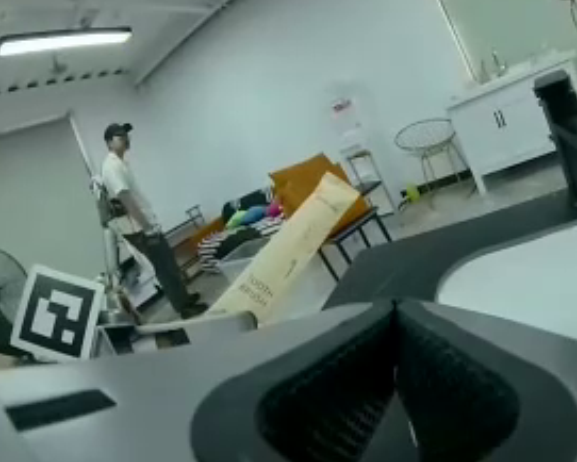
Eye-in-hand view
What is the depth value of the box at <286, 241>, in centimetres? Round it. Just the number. 36
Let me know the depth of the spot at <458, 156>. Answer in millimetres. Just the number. 2541
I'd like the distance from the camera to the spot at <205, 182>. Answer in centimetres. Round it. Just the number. 440
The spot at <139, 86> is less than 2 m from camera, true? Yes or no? No.
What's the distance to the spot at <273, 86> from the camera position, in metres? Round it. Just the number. 3.24
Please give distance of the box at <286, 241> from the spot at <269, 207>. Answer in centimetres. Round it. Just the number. 319
